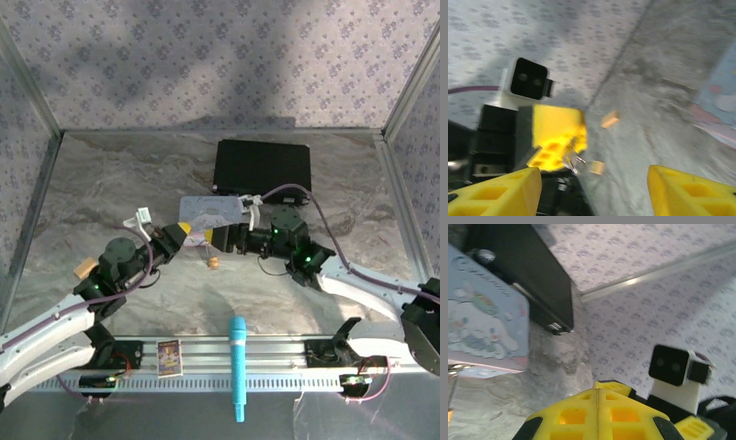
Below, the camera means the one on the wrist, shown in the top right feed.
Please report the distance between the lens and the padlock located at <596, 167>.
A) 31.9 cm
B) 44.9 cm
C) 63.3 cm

B

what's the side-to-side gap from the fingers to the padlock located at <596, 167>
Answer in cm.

1.1 cm to the right

